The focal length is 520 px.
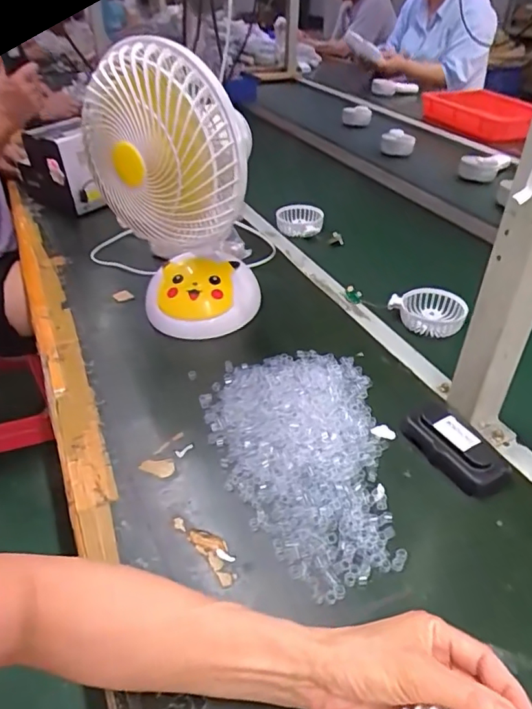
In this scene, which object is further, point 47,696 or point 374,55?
point 374,55

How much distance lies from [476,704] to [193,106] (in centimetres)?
49.9

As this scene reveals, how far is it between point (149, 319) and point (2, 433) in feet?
2.613

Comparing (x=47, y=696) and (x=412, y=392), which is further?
(x=47, y=696)

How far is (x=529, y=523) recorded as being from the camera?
45.9 cm

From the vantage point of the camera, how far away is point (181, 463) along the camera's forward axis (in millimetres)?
517

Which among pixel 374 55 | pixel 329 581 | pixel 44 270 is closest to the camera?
pixel 329 581

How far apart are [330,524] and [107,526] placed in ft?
0.646

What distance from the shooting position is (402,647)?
0.316m

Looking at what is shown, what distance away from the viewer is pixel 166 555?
441mm

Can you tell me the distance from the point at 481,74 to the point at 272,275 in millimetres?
1767

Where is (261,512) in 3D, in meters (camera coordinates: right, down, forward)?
(-0.004, 0.141, 0.466)

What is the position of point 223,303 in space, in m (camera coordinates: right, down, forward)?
(-0.054, -0.065, 0.663)

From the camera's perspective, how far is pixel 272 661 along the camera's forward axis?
1.065 feet

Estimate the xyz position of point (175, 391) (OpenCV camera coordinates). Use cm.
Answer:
(-12.0, 4.8, 68.6)

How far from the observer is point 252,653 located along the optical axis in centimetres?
32.9

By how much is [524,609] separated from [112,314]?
59.4cm

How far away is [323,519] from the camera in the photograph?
1.489ft

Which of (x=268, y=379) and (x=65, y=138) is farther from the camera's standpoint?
(x=65, y=138)

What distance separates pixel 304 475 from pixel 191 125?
0.365m

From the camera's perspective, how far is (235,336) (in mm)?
680

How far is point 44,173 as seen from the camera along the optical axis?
969 mm

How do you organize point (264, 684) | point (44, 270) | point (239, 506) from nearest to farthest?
point (264, 684)
point (239, 506)
point (44, 270)
